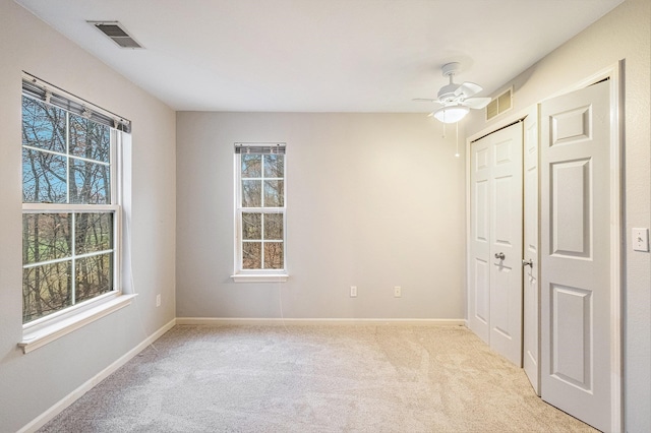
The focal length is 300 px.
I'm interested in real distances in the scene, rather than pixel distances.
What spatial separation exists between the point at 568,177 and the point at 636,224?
18.9 inches

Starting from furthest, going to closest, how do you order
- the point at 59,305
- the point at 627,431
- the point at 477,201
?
the point at 477,201
the point at 59,305
the point at 627,431

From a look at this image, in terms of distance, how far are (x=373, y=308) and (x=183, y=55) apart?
3.16 metres

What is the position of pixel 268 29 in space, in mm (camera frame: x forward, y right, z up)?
(1945, -378, 1228)

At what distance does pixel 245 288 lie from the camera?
11.8 ft

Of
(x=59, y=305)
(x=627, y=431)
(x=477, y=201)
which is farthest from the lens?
(x=477, y=201)

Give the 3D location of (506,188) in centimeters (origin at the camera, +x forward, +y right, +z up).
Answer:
(274, 168, 26)

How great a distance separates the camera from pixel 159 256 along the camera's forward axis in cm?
326

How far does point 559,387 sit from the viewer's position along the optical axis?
2043 millimetres

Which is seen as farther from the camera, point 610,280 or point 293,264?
point 293,264

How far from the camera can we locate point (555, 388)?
6.77ft

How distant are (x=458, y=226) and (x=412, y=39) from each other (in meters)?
2.25

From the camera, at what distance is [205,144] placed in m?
3.58

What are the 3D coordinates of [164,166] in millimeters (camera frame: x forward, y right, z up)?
(3346, -1825, 570)

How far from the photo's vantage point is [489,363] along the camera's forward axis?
2660 mm

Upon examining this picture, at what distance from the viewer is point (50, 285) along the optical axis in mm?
2064

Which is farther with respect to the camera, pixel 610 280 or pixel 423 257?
pixel 423 257

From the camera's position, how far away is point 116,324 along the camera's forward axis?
2566mm

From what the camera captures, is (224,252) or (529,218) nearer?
(529,218)

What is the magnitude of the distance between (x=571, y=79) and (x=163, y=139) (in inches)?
148

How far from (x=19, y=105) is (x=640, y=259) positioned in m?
3.66

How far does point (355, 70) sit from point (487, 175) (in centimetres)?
171

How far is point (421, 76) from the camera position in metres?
2.61
